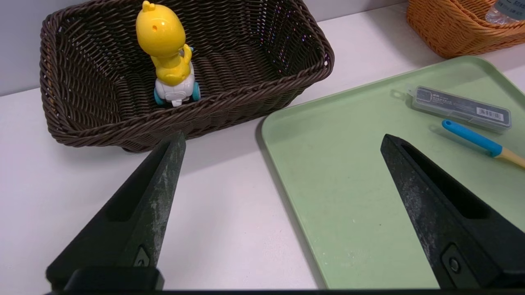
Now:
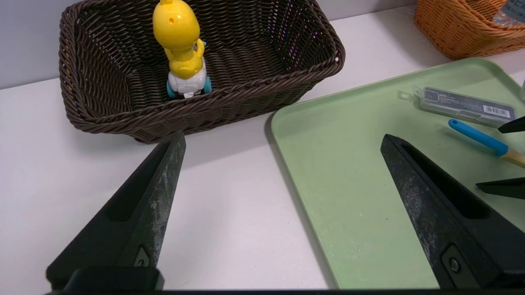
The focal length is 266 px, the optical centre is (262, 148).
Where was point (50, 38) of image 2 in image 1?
[33, 47]
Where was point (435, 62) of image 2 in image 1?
[428, 61]
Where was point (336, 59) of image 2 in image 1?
[325, 63]
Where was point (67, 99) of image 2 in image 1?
[48, 112]
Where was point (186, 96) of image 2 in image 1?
[174, 103]
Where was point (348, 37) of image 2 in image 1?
[337, 40]
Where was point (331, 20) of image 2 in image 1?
[322, 21]
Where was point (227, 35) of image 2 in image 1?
[216, 39]
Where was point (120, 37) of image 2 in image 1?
[105, 44]
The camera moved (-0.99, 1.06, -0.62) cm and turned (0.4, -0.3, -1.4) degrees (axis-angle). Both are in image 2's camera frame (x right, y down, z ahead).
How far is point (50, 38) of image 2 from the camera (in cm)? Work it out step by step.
In image 1: (33, 47)
Lens distortion: small
With the camera's turn undone = (33, 47) rotated by (-0.4, 0.3, 1.4) degrees = (39, 44)
Disparity in x = 39 − 50 = -11 px
Pixels from centre = 39 − 262 = -223 px
Depth = (focal length × move right − pixels from centre × move ahead) / disparity = (266 × (-0.99) − (-223) × (-0.62)) / (-11) = (-263.34 − 138.26) / (-11) = -401.6 / (-11) = 36.5 cm
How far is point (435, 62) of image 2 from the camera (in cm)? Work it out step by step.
In image 1: (428, 61)
Lens distortion: small
With the camera's turn undone = (428, 61) rotated by (-0.4, 0.3, 1.4) degrees = (432, 67)
Disparity in y = 67 − 62 = 5 px, too small to triangulate
Depth ≈ 43.2 cm
